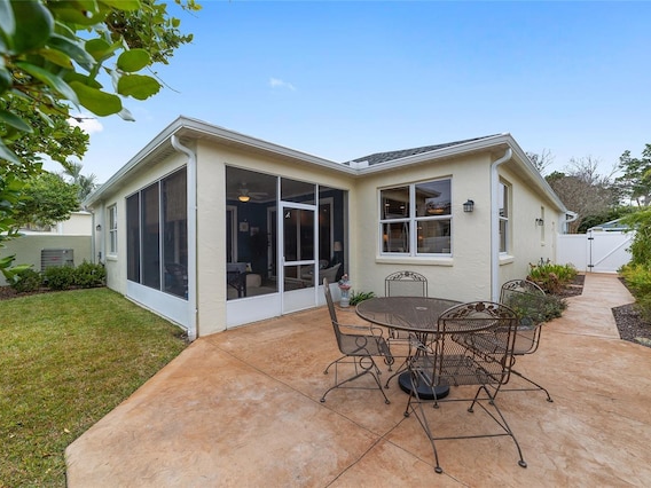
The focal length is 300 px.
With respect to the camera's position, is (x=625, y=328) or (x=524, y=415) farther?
(x=625, y=328)

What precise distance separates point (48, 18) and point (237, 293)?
4828 millimetres

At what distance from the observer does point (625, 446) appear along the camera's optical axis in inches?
84.2

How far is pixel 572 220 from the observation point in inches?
679

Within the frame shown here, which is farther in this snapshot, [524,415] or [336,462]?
[524,415]

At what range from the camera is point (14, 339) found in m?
4.54

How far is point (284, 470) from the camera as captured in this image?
77.3 inches

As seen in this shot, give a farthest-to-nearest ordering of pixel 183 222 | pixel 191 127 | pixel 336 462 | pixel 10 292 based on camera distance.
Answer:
pixel 10 292, pixel 183 222, pixel 191 127, pixel 336 462

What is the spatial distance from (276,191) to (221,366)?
3186 mm

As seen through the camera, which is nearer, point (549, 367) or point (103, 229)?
point (549, 367)

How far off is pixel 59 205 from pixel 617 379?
15223mm

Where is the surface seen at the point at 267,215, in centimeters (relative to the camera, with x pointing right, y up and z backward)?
(-109, 54, -558)

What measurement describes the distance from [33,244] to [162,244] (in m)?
8.04

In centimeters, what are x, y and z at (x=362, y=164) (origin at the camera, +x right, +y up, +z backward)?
(97, 207, -762)

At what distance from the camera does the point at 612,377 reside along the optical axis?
3.17 m

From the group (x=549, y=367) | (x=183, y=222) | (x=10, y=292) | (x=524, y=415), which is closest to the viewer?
(x=524, y=415)

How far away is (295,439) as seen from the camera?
225 cm

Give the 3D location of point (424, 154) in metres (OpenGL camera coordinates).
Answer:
(1.90, 1.73, -5.62)

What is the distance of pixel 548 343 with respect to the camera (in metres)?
4.26

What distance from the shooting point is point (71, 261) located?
10666 millimetres

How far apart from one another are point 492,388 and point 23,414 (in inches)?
172

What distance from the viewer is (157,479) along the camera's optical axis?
1.91 m

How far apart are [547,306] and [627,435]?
3.66 m
